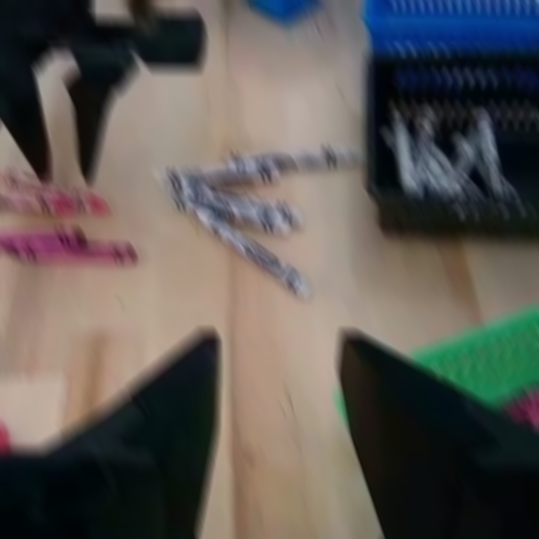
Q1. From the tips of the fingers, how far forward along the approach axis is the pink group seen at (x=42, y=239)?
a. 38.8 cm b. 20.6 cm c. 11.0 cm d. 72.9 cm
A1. b.

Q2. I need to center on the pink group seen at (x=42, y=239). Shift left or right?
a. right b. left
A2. b.

